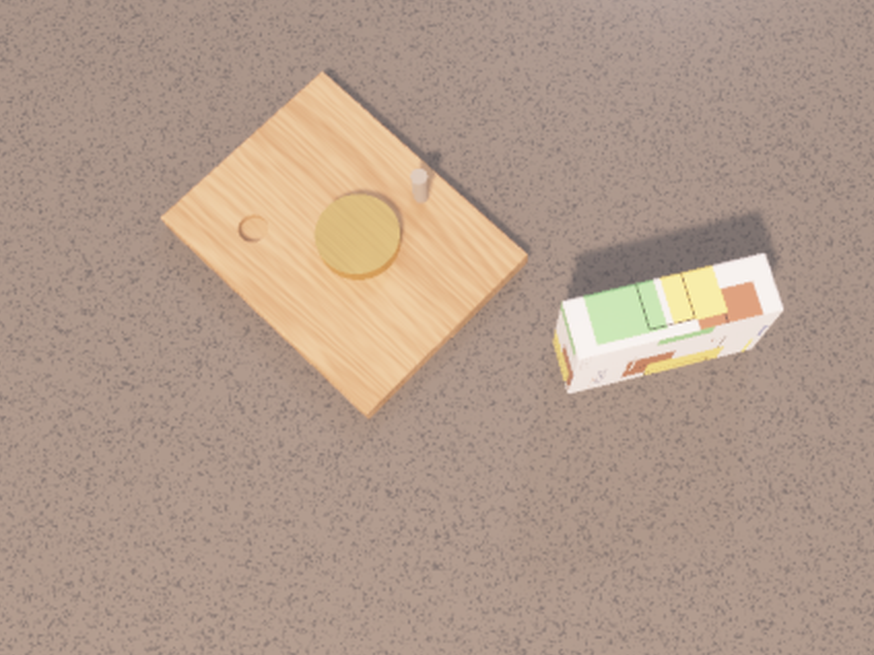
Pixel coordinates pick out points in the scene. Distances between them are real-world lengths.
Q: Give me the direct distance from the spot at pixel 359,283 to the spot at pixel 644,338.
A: 10 cm
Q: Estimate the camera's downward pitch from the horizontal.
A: 73°
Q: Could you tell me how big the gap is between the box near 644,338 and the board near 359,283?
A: 3 cm
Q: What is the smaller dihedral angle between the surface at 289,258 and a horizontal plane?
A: 0°
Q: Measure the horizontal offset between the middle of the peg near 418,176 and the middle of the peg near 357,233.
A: 3 cm
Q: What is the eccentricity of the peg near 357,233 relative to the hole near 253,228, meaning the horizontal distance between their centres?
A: 4 cm
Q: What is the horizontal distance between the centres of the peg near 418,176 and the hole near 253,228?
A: 6 cm
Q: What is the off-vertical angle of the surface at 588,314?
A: 90°
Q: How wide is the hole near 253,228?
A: 1 cm
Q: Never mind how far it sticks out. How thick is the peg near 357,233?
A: 3 cm
